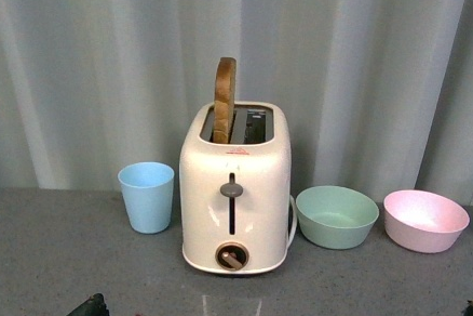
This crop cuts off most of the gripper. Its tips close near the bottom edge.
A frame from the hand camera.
Tell me how far the end effector's fingertips are from the toaster at (238, 229). No need to be exact. Spell it out.

thirty-nine centimetres

